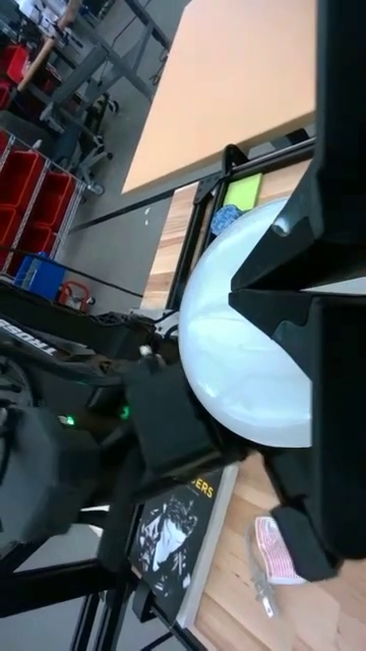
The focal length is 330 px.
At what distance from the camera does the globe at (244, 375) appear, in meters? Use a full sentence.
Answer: In this image, the depth of the globe at (244, 375) is roughly 0.12 m.
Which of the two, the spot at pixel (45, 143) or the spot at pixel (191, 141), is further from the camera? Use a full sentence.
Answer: Of the spot at pixel (45, 143) and the spot at pixel (191, 141), the one with the larger depth is the spot at pixel (45, 143).
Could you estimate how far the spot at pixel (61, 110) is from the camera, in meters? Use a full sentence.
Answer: The spot at pixel (61, 110) lies at roughly 3.13 m from the camera.
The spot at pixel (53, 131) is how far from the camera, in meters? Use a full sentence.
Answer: The distance from the camera to the spot at pixel (53, 131) is 3.16 m.
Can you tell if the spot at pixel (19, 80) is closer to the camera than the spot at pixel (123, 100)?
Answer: Yes
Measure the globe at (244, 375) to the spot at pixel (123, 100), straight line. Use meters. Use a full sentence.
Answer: Measured in 3D, the distance from the globe at (244, 375) to the spot at pixel (123, 100) is 4.18 m.
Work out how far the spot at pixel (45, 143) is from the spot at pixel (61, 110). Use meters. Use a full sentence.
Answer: The direct distance between the spot at pixel (45, 143) and the spot at pixel (61, 110) works out to 0.43 m.
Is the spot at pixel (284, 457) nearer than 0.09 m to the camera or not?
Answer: No
